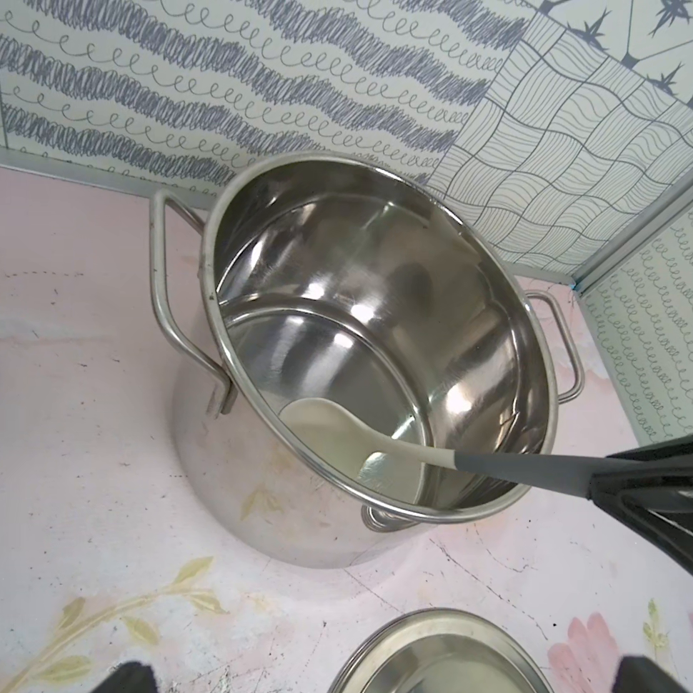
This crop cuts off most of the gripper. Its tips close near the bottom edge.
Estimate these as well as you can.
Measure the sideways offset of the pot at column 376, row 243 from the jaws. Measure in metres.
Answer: 0.007 metres to the left
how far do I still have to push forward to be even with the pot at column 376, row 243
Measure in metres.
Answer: 0.383 metres
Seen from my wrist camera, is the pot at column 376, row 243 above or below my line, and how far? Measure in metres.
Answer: 0.022 metres up
